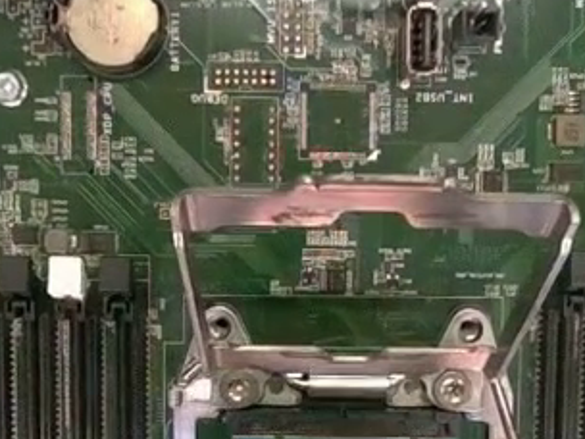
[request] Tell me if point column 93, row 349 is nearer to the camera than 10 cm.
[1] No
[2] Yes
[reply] 1
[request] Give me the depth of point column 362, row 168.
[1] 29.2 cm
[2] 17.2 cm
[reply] 2
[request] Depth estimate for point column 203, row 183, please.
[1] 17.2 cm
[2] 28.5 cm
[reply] 1
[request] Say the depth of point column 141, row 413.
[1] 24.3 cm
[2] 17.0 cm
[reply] 2
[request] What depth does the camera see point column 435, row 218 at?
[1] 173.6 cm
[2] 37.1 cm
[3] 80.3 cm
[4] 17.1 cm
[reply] 4
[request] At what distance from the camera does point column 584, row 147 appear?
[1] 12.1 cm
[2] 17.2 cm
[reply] 2
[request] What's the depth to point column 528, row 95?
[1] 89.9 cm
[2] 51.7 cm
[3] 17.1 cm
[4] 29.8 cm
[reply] 3
